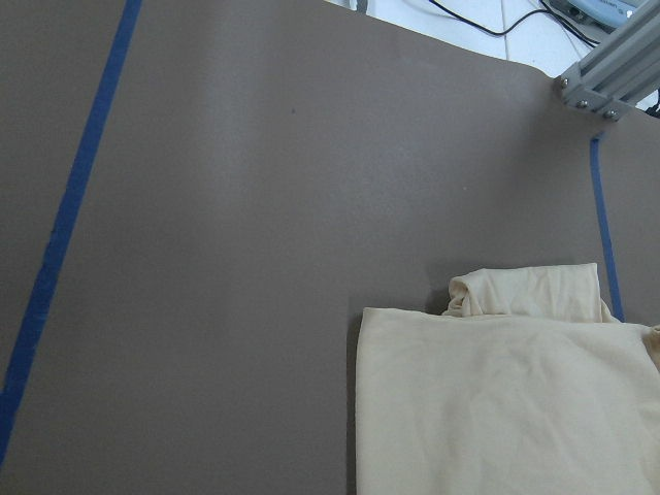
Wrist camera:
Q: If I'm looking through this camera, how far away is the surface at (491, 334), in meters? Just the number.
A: 0.323
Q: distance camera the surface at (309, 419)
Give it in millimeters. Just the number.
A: 273
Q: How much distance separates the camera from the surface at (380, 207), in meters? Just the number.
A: 0.340
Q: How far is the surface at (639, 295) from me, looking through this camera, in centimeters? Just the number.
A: 39.8
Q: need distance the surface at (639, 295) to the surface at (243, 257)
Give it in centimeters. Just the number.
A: 32.9
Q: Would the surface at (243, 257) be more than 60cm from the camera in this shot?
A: No
